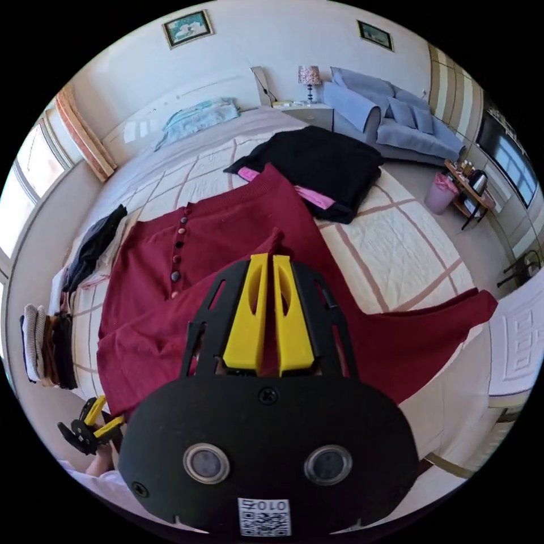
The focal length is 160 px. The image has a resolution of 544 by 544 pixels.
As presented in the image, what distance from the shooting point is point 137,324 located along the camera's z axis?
0.23 metres

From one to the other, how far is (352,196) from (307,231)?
4.72 inches

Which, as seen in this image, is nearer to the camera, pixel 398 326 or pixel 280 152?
pixel 398 326

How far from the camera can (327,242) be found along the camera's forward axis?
266mm

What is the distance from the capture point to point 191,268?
27.4cm

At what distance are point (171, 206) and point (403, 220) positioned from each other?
61.7 centimetres

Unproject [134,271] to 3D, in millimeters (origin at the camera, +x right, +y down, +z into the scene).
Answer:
(-332, -14, 299)

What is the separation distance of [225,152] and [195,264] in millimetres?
546

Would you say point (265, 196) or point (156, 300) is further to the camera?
point (265, 196)

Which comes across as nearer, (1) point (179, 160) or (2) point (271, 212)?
(2) point (271, 212)

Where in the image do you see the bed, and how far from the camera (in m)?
(396, 249), 0.235 m

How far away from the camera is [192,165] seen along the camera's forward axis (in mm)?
524

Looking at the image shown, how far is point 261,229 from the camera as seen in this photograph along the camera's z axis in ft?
0.95

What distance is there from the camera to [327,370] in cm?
5.6

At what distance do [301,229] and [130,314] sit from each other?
15.32 inches

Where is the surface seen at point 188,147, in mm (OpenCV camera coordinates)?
(-504, -786, 689)

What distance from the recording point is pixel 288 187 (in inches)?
11.50

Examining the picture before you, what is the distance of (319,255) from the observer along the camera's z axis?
240 mm
